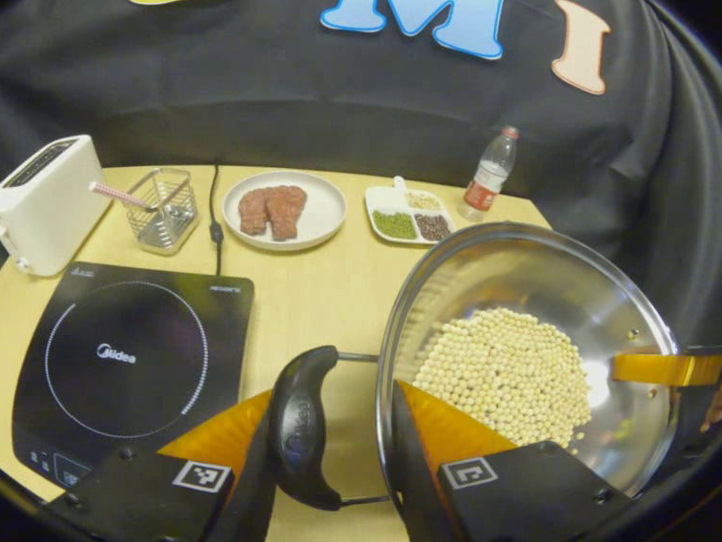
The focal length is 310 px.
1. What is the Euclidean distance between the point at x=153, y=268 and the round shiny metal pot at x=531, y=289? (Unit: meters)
0.382 metres
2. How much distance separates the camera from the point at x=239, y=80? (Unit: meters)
0.391 metres
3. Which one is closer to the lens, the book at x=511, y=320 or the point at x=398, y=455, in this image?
No book in this image
